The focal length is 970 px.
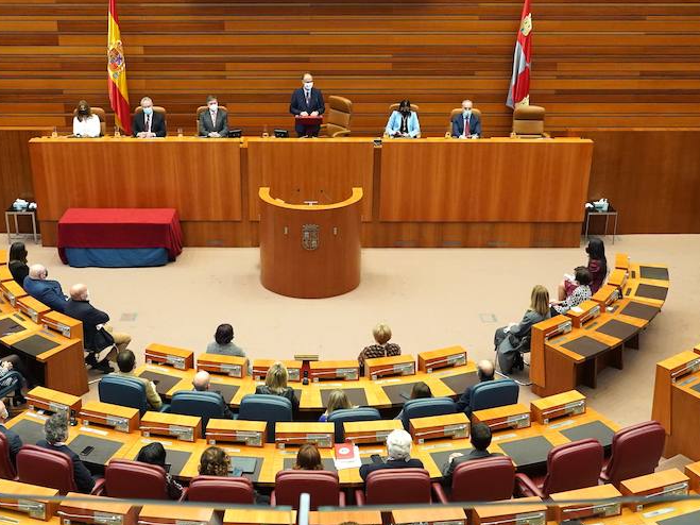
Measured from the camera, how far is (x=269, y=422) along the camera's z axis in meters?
7.29

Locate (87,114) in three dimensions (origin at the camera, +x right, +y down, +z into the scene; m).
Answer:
(-3.49, -1.97, 12.71)

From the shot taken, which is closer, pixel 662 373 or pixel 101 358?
pixel 662 373

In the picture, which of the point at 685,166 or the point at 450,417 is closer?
the point at 450,417

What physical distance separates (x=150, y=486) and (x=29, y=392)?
2586 millimetres

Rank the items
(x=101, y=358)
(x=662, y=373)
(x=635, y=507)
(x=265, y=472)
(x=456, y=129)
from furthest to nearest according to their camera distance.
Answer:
(x=456, y=129) > (x=101, y=358) > (x=662, y=373) > (x=265, y=472) > (x=635, y=507)

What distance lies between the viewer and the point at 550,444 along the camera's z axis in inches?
270

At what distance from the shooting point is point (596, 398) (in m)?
9.16

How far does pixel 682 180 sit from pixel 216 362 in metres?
7.99

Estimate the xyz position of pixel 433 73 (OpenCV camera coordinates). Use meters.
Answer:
(1.18, -2.68, 13.84)

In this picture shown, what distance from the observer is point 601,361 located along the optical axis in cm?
952

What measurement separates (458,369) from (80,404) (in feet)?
10.7

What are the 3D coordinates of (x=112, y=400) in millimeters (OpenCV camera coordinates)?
(-1901, 1098, 7617)

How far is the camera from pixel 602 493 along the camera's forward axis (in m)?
6.04

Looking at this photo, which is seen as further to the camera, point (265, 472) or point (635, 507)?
point (265, 472)

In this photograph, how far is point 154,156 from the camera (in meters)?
12.4

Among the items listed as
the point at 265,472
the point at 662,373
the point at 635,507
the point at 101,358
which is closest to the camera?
the point at 635,507

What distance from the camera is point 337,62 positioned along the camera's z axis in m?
13.8

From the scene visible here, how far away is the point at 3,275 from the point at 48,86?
4567 millimetres

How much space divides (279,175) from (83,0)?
3.85m

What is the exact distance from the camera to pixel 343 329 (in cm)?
1036

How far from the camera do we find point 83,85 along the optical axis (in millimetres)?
13688

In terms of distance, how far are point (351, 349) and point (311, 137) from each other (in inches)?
154
